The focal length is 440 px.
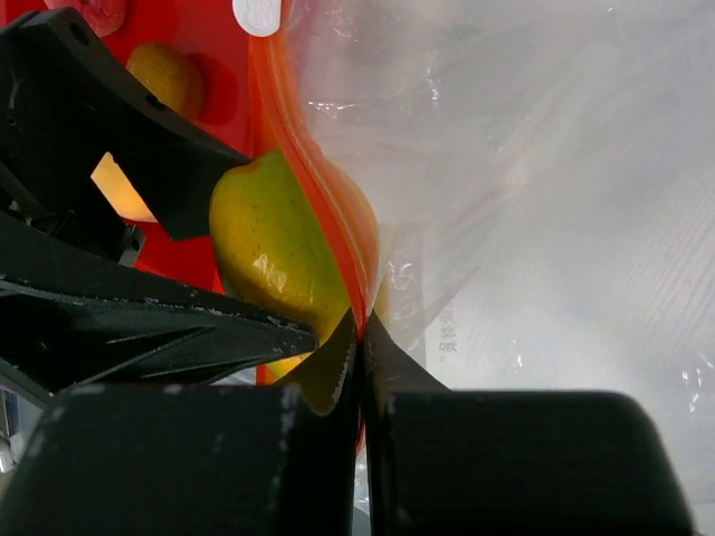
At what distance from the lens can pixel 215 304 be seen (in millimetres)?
139

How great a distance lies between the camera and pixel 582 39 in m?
0.27

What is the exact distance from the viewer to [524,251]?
309 millimetres

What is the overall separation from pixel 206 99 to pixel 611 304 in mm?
317

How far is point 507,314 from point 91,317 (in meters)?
0.28

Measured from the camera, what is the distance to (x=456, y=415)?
39 millimetres

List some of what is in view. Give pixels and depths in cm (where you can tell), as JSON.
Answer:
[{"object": "zipper", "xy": [323, 190]}, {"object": "fruit", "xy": [273, 247], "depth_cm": 16.6}]

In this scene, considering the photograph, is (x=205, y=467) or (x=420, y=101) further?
(x=420, y=101)

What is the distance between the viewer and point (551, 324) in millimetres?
314

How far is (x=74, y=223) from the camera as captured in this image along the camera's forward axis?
168mm

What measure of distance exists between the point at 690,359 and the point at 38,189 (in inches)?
14.27

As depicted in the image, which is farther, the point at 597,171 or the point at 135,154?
the point at 597,171

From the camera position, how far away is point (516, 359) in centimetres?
33.2

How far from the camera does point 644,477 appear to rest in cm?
3.6

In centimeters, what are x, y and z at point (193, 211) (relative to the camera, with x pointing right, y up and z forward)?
(-7.9, 2.2, 20.9)

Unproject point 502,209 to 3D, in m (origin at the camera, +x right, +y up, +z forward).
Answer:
(0.099, 0.033, 0.304)

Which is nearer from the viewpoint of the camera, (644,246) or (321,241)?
(321,241)

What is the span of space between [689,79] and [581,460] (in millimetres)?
297
